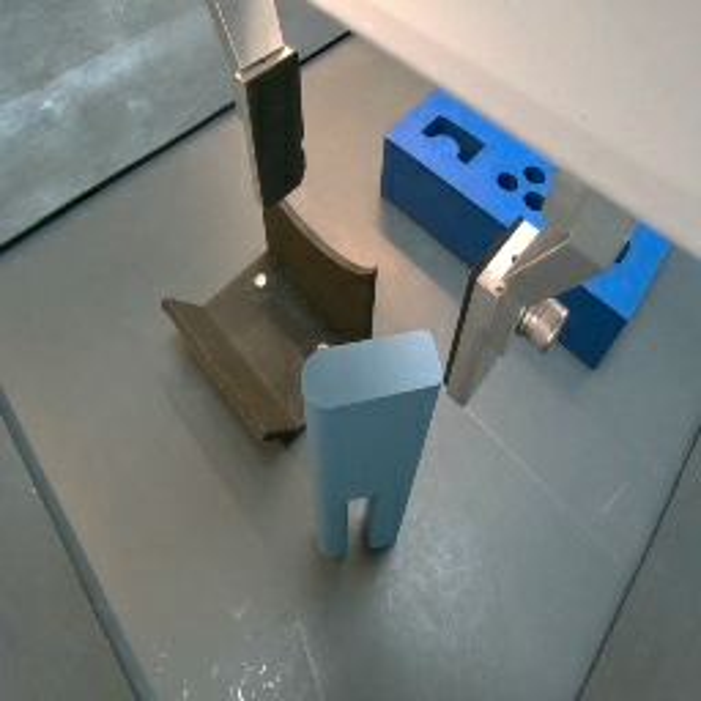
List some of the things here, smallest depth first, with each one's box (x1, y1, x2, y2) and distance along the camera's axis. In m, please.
1. light blue block: [301, 331, 444, 559]; 0.160 m
2. dark brown metal bracket: [162, 203, 378, 441]; 0.340 m
3. blue block with holes: [381, 90, 668, 367]; 0.362 m

